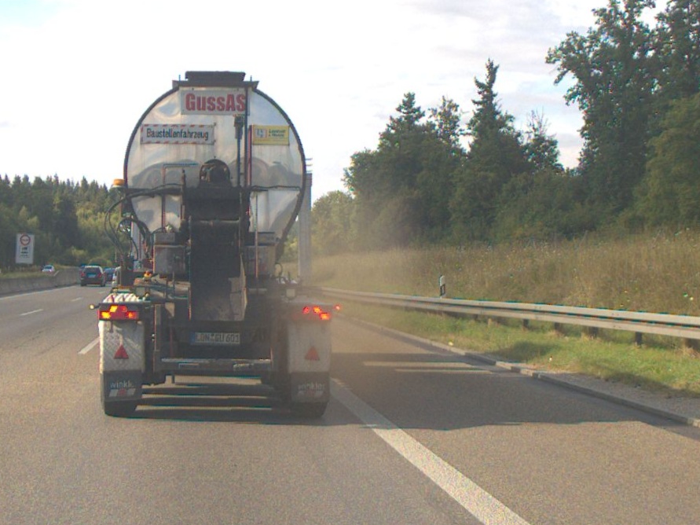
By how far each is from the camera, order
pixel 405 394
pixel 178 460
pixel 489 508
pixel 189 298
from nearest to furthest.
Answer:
1. pixel 489 508
2. pixel 178 460
3. pixel 189 298
4. pixel 405 394

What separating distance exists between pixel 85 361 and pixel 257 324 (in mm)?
8474

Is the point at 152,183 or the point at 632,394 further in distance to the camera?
the point at 632,394

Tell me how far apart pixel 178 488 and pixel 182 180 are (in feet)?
17.6

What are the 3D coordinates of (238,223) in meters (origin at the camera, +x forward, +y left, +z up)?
(13.44, 1.19, 0.39)

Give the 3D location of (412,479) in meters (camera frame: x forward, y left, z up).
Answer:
(9.51, -0.46, -1.53)

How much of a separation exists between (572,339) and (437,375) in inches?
205

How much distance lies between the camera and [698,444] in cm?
1198

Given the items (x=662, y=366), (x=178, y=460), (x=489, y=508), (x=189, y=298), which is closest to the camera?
(x=489, y=508)

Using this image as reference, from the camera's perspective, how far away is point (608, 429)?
1283 cm

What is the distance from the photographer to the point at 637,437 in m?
12.4

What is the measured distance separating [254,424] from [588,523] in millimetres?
5289

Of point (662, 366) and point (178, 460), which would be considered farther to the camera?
point (662, 366)

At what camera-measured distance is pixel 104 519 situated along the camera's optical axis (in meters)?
7.65

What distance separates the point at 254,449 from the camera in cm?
1091

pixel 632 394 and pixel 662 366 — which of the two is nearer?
pixel 632 394

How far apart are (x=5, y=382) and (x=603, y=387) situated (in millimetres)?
8048

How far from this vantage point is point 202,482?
30.1 ft

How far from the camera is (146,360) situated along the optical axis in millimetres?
12848

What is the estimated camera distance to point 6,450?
10565 mm

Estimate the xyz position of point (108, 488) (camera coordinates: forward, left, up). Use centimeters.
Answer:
(883, 171, -152)

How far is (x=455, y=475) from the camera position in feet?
32.0

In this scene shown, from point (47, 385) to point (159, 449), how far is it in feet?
19.8
